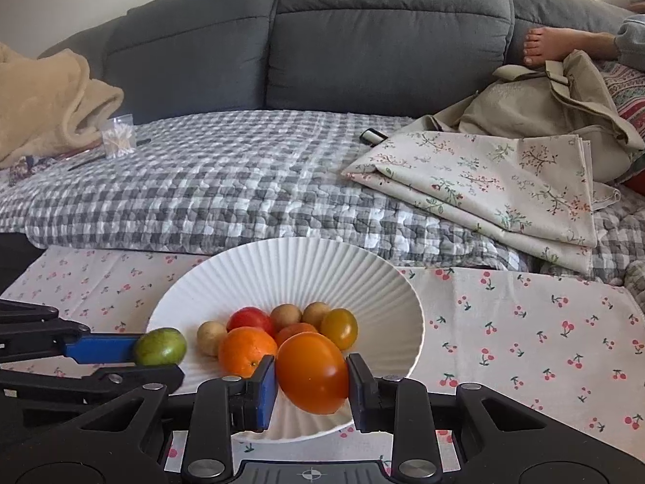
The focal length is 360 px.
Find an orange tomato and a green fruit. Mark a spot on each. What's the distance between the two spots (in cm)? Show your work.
Orange tomato: pixel (310, 368), depth: about 12.8 cm
Green fruit: pixel (162, 346), depth: about 19.0 cm
Difference in the image plane: about 8.5 cm
Depth difference = 19.0 - 12.8 = 6.2 cm
Straight-line distance = sqrt(difference in the image plane^2 + depth difference^2) = sqrt(8.5^2 + 6.2^2) = 10.5 cm
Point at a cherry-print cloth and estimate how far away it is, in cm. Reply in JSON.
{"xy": [571, 348], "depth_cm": 24.8}
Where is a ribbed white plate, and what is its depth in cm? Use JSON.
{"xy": [264, 274], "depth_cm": 33.7}
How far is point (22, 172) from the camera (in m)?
0.708
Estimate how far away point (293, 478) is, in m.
0.055
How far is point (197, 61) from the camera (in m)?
0.812
